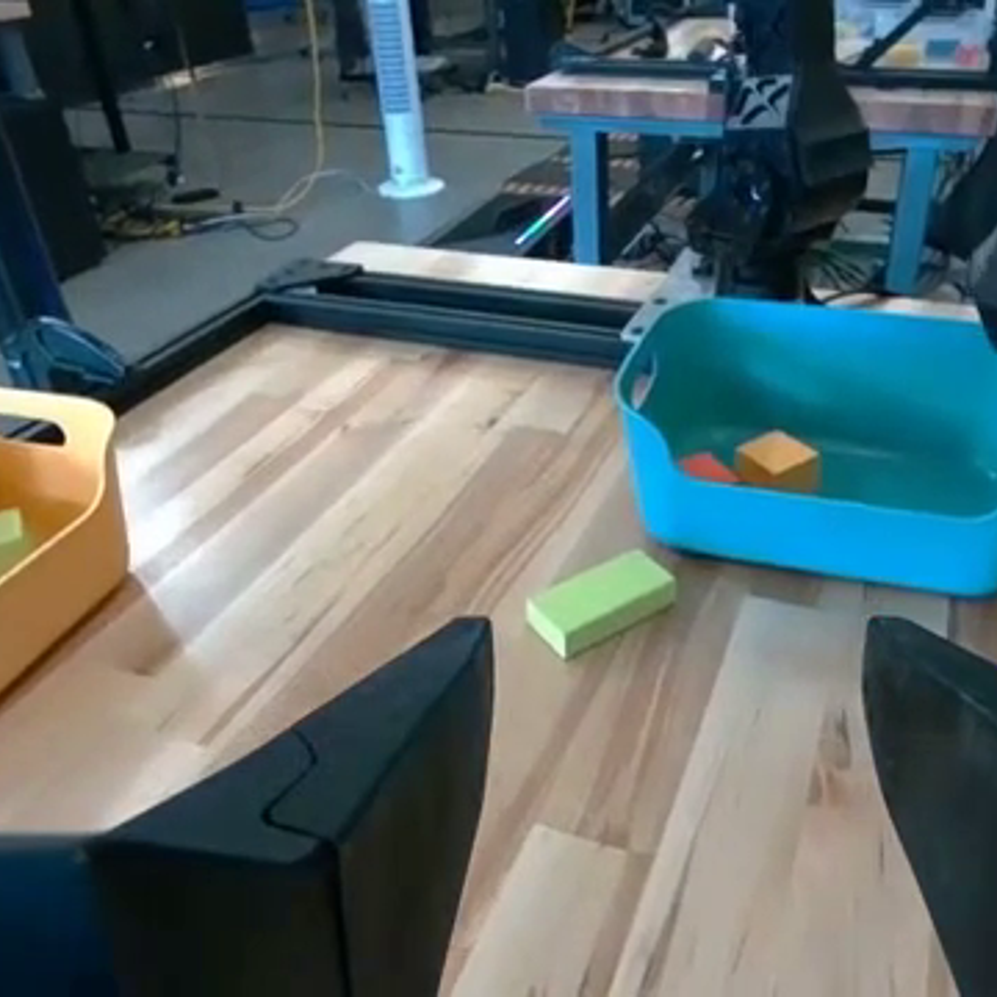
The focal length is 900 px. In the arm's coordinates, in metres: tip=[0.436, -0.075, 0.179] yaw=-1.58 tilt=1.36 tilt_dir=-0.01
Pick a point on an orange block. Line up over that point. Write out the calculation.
Orange block: pixel (776, 455)
Spot straight below the gripper: below the picture
Gap right in the picture ≈ 0.072 m
Gap up in the picture ≈ 0.316 m
Picture right, in the arm's axes = (cos(yaw), sin(yaw)) = (cos(-1.58), sin(-1.58)) = (-0.009, -1.000)
Picture up, in the arm's axes = (-sin(yaw), cos(yaw)) = (1.000, -0.009)
Move = gap right · picture right + gap up · picture up = 0.072 · (-0.009, -1.000) + 0.316 · (1.000, -0.009) = (0.315, -0.075) m
Target = tip + move = (0.436, -0.075) + (0.315, -0.075) = (0.751, -0.150) m
Distance to move = √(0.315² + (-0.075)²) = 0.324 m
Lined up before the move (within 0.02 m)? 0.324 ≥ 0.02, so no
